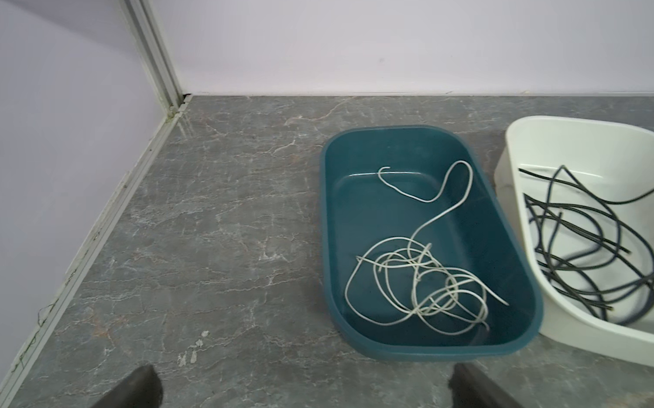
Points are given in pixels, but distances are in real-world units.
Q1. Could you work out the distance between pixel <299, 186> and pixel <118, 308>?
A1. About 25.0 centimeters

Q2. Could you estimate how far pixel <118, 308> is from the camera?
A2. About 29.0 centimeters

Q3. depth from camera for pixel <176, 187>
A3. About 40.0 centimeters

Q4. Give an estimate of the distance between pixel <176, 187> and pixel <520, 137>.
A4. About 44.7 centimeters

